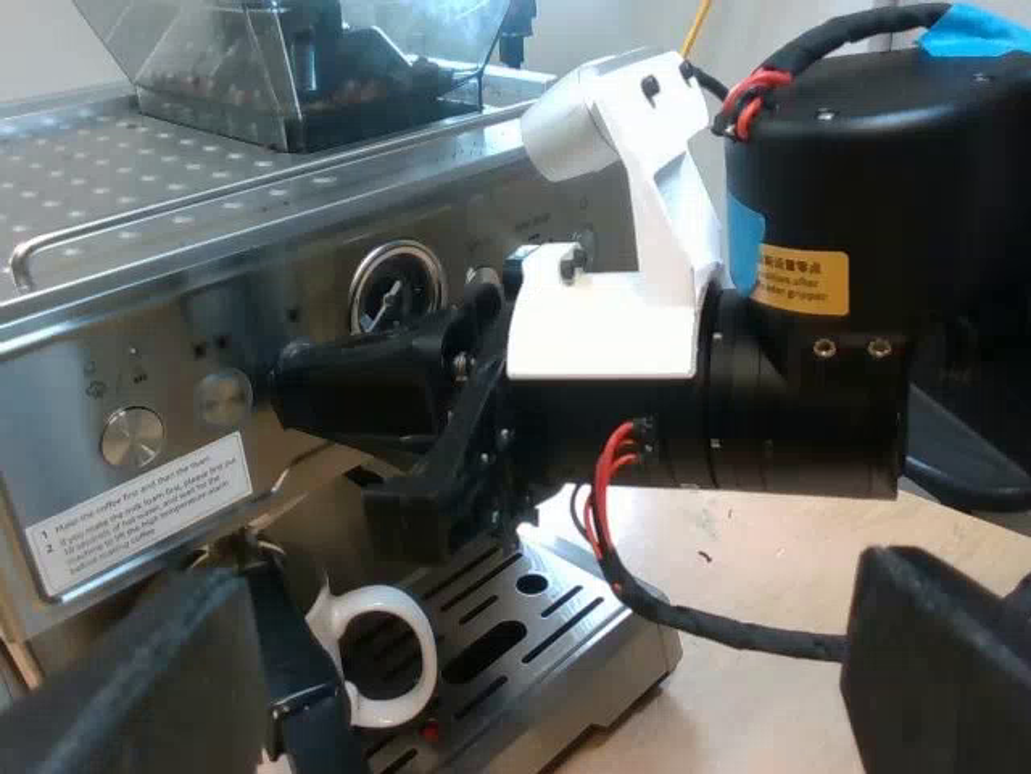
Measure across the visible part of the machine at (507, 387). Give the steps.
True span ≈ 22.6 cm
Edges: (21, 387), (912, 387)
Apparent span = 912 - 21 = 891 px
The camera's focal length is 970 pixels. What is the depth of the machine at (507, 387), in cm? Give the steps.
Distance = focal length × true span / apparent span = 970 × 22.6 / 891 = 24.6 cm
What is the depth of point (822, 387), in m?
0.235
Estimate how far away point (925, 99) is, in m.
0.197
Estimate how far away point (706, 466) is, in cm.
25.9
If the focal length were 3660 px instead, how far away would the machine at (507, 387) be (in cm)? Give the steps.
Distance = focal length × true span / apparent span = 3660 × 22.6 / 891 = 92.8 cm
